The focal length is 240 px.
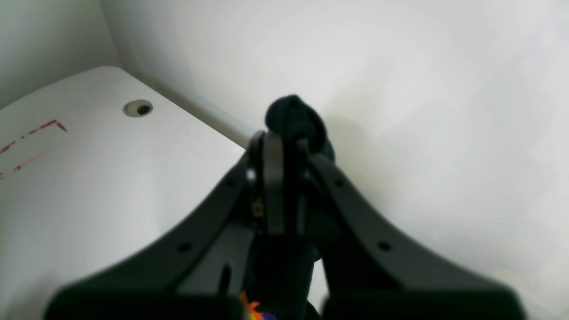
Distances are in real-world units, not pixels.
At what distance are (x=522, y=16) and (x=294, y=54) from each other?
0.348 metres

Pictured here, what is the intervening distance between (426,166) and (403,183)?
0.065 m

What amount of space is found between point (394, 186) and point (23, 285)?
0.678 m

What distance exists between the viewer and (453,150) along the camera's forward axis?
1.416 feet

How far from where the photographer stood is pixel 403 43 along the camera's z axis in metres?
0.391

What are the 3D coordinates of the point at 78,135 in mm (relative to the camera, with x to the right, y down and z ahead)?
(-481, -58, 563)

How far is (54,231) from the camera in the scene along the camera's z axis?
423 millimetres

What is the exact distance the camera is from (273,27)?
50.0 cm

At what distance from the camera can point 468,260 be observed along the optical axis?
532mm

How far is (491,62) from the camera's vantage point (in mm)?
345

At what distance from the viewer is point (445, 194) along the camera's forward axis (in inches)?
19.00

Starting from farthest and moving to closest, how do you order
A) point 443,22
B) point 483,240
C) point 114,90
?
point 114,90 > point 483,240 > point 443,22

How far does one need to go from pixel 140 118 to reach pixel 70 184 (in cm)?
22.3

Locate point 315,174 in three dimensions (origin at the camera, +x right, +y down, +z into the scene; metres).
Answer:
(0.012, 0.005, 0.092)

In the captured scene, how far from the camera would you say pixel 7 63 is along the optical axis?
63.2cm

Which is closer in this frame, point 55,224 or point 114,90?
point 55,224

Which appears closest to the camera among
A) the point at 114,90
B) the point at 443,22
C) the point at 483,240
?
the point at 443,22

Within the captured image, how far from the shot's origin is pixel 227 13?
54.2cm

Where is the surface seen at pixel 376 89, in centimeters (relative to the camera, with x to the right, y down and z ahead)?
(16.9, -13.2, 45.1)

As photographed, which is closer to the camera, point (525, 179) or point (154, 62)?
point (525, 179)

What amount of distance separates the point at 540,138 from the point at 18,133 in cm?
100.0

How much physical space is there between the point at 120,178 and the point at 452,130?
0.648 meters
